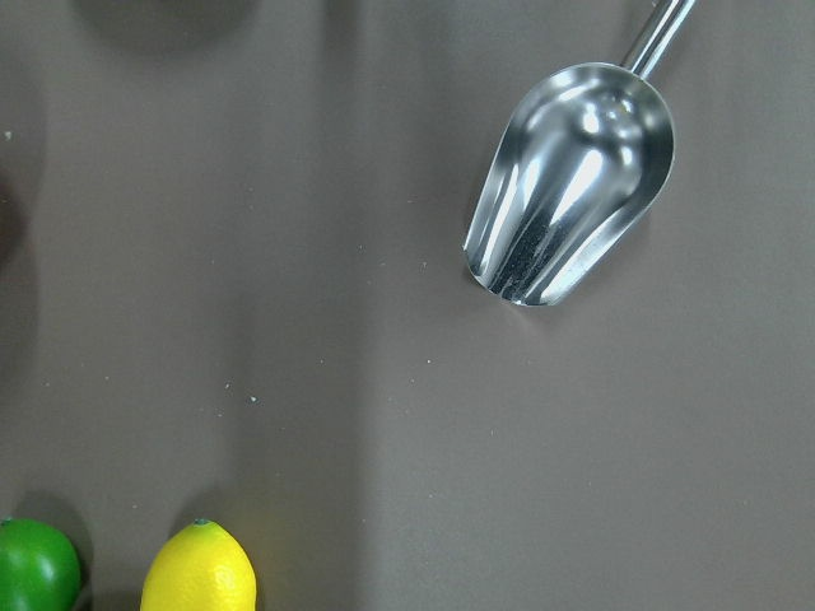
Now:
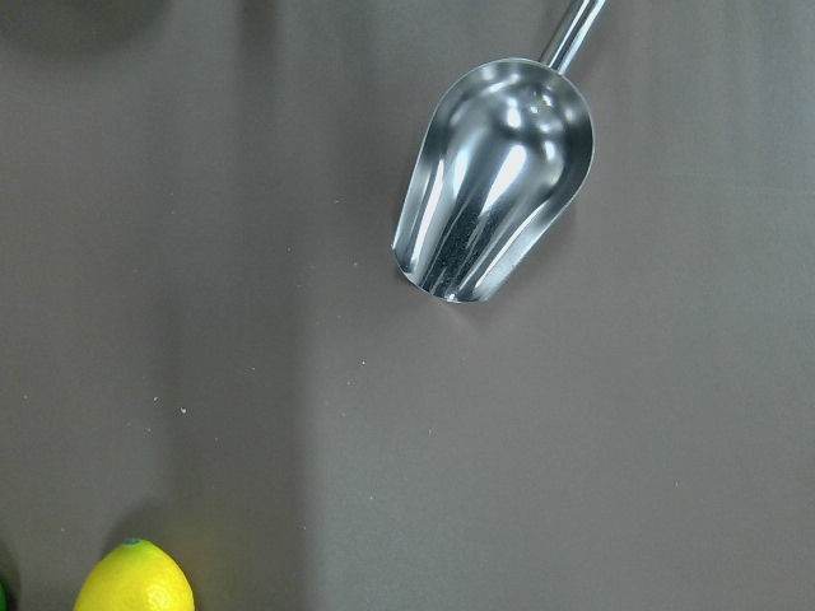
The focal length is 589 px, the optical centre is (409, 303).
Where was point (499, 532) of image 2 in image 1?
[557, 539]
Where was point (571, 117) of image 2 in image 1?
[651, 123]
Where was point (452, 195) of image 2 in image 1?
[525, 200]
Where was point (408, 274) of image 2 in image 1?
[477, 276]
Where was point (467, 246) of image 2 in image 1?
[538, 250]
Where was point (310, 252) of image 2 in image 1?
[380, 251]
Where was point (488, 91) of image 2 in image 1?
[566, 95]
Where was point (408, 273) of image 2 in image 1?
[477, 275]
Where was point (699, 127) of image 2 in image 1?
[784, 137]
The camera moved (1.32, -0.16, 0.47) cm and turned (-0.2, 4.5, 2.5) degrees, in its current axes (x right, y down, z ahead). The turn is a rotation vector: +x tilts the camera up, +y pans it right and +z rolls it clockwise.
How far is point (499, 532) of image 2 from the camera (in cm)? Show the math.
Match in image 1: (557, 539)
Lens distortion: small
Without the rotation = (557, 539) rotated by (0.2, -4.5, -2.5) degrees = (518, 527)
Shift in x = 518 - 499 = 19 px
Pixels from centre = 518 - 409 = 109 px
Depth = (focal length * move right - pixels from centre * move ahead) / shift = (589 * 1.32 - 109 * 0.47) / 19 = (777.48 - 51.23) / 19 = 726.25 / 19 = 38.2 cm
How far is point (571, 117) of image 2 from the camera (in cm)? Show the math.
Match in image 1: (651, 123)
Lens distortion: small
Without the rotation = (651, 123) rotated by (0.2, -4.5, -2.5) degrees = (591, 117)
Shift in x = 591 - 571 = 20 px
Pixels from centre = 591 - 409 = 182 px
Depth = (focal length * move right - pixels from centre * move ahead) / shift = (589 * 1.32 - 182 * 0.47) / 20 = (777.48 - 85.54) / 20 = 691.94 / 20 = 34.6 cm
